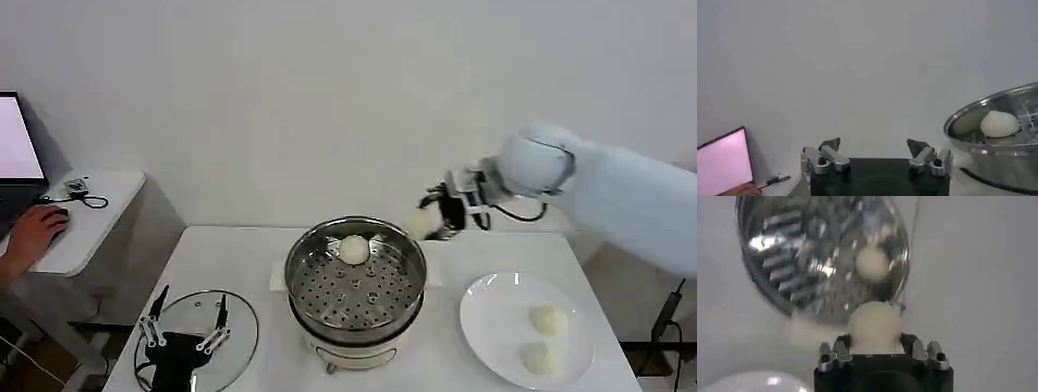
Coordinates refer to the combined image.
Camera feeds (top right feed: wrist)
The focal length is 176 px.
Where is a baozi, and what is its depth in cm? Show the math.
Location: (999, 124)
Edge pixels: (999, 111), (999, 137)
Span in the image = 137 − 111 = 26 px
Real span ≈ 5.9 cm
Distance = focal length × real span ÷ span in the image = 176 × 5.9 ÷ 26 = 39.9 cm
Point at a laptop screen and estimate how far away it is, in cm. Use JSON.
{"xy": [723, 166], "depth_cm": 72.8}
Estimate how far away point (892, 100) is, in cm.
64.4
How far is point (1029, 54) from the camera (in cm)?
56.9
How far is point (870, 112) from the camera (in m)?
0.660
